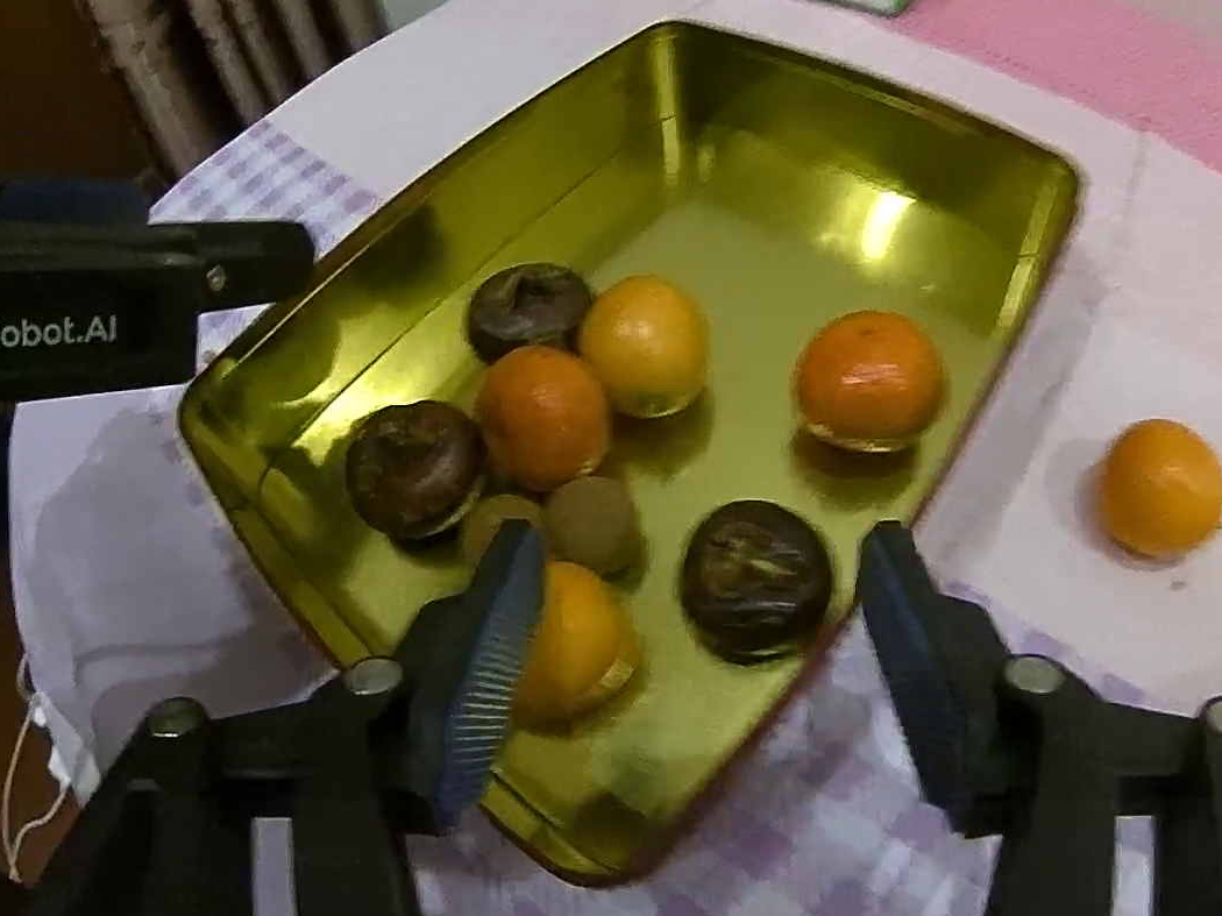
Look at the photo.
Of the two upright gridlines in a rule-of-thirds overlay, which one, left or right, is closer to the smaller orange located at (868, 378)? right
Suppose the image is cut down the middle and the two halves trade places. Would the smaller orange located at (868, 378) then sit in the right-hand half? no
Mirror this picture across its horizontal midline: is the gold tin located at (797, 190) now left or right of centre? right
